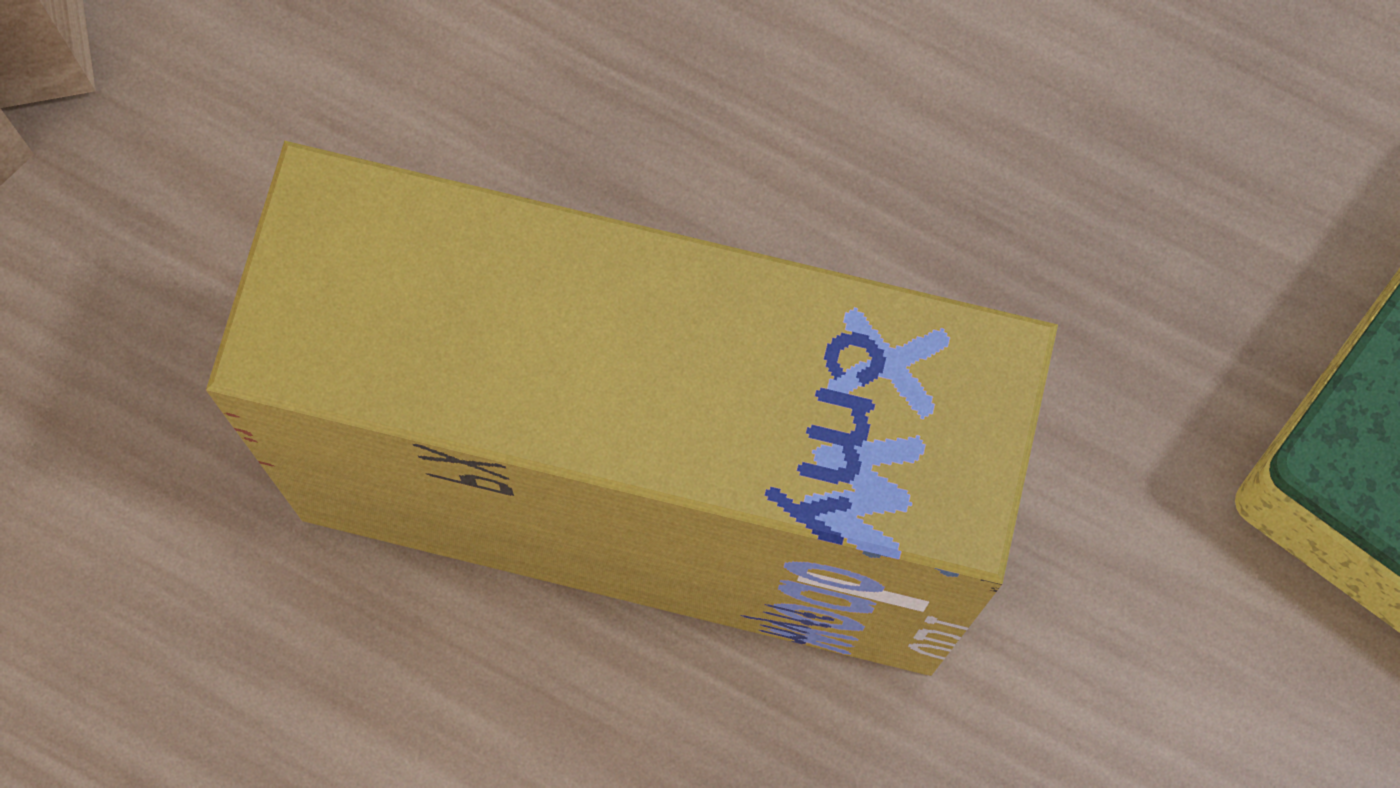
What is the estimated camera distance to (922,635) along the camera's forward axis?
285mm

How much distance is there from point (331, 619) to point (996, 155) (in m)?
0.115

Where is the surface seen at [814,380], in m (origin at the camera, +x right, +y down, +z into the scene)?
(0.012, -0.001, 0.250)

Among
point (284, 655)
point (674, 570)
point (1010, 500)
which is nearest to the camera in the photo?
point (1010, 500)

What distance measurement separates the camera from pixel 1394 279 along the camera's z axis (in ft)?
1.049

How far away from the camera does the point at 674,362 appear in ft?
0.822

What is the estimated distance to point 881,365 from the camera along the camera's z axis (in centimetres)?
25.1

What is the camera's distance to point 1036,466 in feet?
1.051

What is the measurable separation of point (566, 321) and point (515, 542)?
1.94 inches

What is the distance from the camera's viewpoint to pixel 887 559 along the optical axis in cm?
24.8

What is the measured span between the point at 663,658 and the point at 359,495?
0.167 feet

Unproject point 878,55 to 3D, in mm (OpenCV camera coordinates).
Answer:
(26, -50, 336)

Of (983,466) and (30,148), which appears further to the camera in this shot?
(30,148)

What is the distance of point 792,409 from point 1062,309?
0.089 m

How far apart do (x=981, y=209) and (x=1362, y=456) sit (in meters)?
0.067

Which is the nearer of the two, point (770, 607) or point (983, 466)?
point (983, 466)

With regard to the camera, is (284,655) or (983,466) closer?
(983,466)

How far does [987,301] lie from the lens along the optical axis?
327mm

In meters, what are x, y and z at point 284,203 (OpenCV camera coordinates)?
(-0.046, -0.021, 0.255)

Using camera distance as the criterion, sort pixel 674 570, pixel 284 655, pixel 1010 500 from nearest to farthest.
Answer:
pixel 1010 500 < pixel 674 570 < pixel 284 655

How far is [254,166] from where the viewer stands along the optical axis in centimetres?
33.0

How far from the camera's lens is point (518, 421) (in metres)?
0.249
